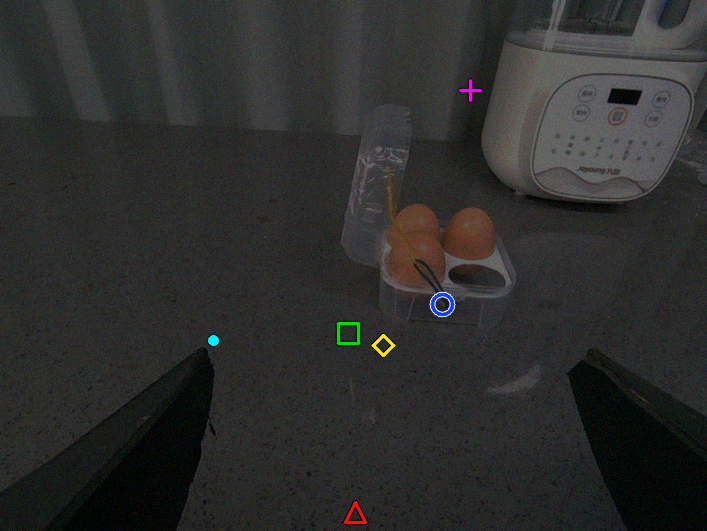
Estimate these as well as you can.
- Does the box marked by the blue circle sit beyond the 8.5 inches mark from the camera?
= yep
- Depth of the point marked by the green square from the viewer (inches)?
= 12.3
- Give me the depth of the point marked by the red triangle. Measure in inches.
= 8.1
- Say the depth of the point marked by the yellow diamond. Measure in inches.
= 11.9
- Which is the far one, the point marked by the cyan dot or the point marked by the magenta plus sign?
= point marked by the magenta plus sign
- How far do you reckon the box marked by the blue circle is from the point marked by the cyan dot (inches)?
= 6.2
